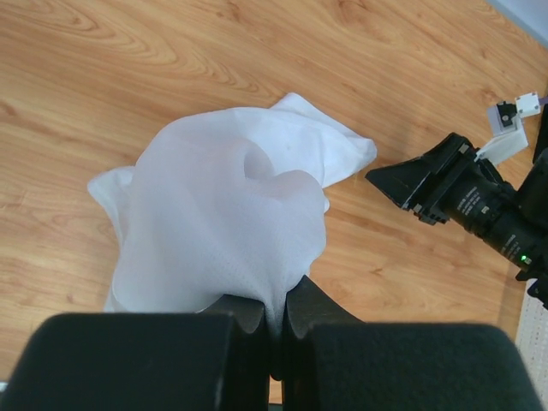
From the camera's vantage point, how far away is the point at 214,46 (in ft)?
1.31

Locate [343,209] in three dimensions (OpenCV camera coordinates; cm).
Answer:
(9.0, 0.2, 47.2)

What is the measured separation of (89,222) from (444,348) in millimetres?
389

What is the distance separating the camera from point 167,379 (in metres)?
0.03

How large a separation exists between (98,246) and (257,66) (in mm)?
283

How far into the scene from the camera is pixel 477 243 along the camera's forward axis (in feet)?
1.89

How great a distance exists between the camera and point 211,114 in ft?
1.27

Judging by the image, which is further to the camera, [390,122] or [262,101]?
[390,122]

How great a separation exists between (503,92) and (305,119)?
41.8 cm

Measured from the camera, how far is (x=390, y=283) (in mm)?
505

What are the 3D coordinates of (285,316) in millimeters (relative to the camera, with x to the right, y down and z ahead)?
(1, 24, 73)

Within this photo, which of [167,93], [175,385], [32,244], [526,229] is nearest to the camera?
[175,385]

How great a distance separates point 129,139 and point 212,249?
0.31 metres

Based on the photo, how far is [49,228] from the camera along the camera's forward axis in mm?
339

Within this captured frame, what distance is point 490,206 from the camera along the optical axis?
33.2 cm

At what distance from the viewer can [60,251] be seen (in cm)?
34.3

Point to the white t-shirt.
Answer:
(223,205)

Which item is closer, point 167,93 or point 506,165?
point 167,93
